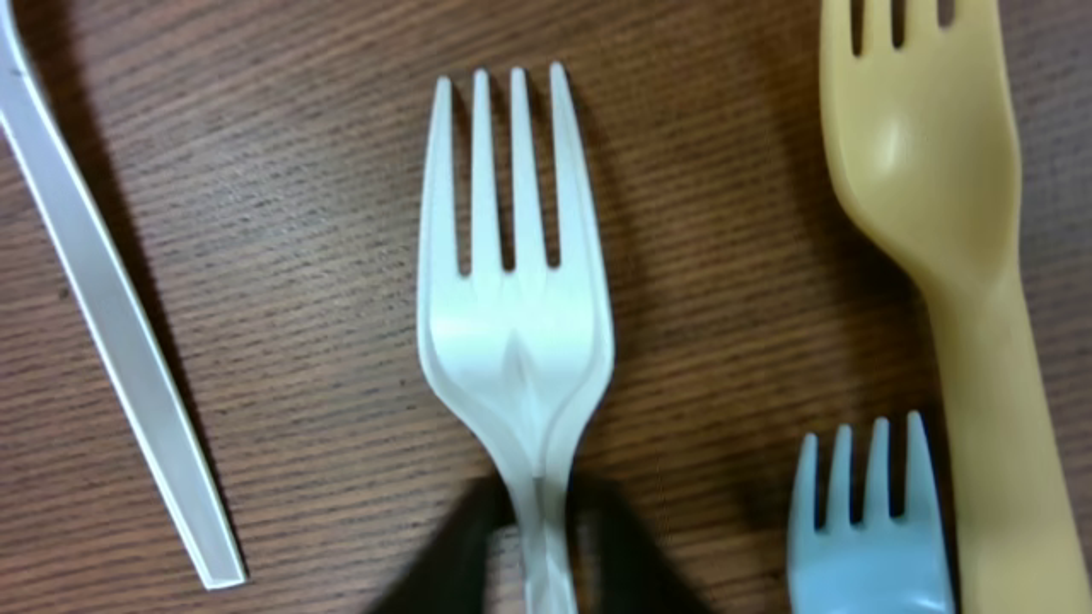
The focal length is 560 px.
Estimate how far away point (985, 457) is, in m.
0.088
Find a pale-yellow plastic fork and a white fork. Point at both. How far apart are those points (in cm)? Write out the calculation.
Pale-yellow plastic fork: pixel (918, 127), depth ~ 8.0 cm
White fork: pixel (514, 324), depth ~ 8.7 cm
Offset in the image plane ~ 6.6 cm
Depth offset = 8.7 - 8.0 = 0.7 cm
Total distance = sqrt(offset in the image plane**2 + depth offset**2) = sqrt(6.6**2 + 0.7**2) = 6.6 cm
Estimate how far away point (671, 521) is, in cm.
9.9
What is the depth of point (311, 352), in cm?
9.8
